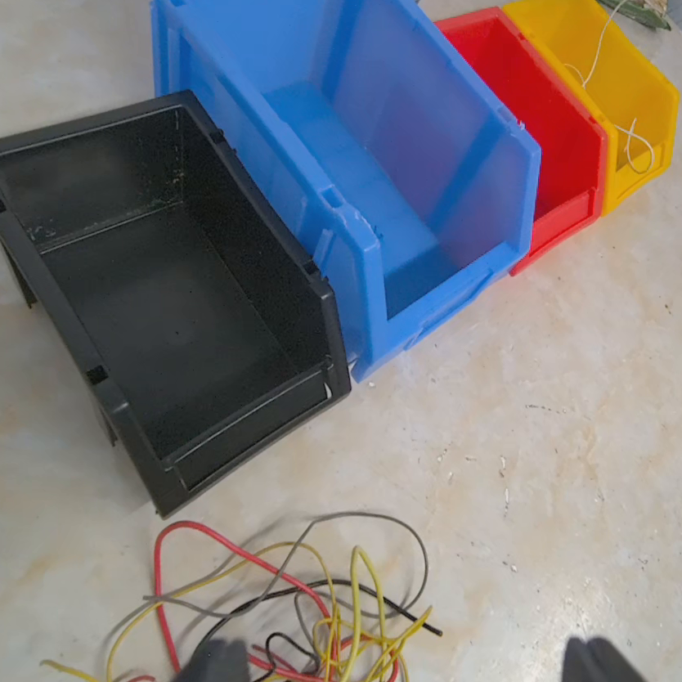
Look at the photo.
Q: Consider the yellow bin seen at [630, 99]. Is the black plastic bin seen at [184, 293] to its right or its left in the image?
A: left
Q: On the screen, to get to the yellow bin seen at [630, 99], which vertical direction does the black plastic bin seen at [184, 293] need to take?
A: up
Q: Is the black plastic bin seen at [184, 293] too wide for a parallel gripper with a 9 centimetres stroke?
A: yes
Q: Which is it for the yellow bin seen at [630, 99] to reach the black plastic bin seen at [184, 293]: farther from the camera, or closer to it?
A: closer
